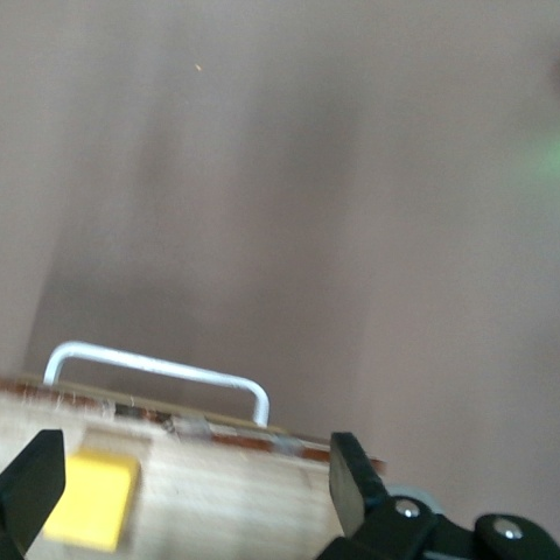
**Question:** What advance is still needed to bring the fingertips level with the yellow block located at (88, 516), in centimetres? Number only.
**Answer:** 16.0

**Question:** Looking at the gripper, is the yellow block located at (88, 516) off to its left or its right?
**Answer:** left

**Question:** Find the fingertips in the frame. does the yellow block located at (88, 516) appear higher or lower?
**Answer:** lower

